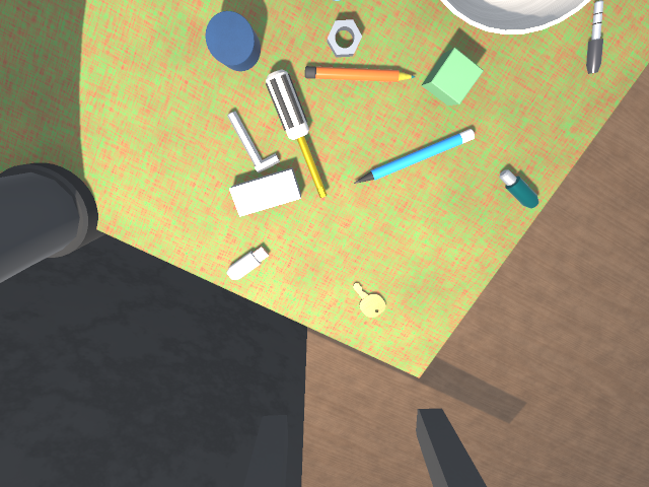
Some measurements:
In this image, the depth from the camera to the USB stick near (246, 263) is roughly 38 cm.
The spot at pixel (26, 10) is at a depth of 31 cm.
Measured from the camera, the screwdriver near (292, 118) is 32 cm away.
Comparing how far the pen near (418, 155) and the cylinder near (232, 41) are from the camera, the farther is the pen.
